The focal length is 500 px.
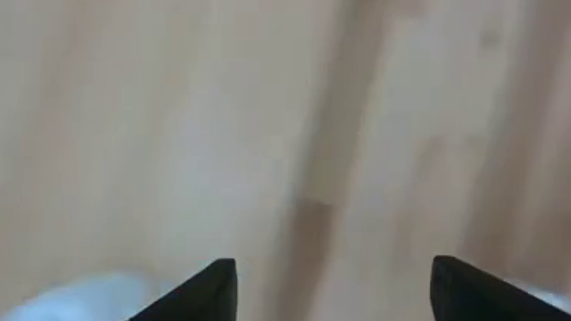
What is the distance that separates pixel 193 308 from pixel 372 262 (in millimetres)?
300

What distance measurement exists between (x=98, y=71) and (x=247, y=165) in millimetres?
138

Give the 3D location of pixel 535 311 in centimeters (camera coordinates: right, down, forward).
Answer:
(3.9, 2.4, 7.5)

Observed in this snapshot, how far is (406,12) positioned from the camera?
14.64 inches

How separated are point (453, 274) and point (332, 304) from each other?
28.2cm

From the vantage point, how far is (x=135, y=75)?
387mm

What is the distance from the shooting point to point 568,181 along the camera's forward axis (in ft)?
1.160

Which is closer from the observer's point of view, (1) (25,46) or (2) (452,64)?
(2) (452,64)

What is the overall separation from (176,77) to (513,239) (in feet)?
0.911

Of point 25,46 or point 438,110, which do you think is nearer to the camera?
point 438,110

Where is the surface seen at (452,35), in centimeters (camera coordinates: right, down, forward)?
(12.2, -9.1, 36.8)

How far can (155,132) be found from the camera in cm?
38.3

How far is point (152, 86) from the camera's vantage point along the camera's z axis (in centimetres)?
38.5

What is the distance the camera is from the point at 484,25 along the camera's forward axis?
366 millimetres

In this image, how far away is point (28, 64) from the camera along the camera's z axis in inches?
15.53

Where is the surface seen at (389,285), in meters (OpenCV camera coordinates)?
(0.077, 0.092, 0.360)

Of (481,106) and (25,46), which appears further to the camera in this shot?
(25,46)

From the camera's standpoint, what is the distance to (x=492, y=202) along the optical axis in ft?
1.173

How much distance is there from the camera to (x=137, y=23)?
0.389 metres

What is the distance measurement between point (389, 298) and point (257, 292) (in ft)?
0.322

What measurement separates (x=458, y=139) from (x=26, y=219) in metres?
0.337
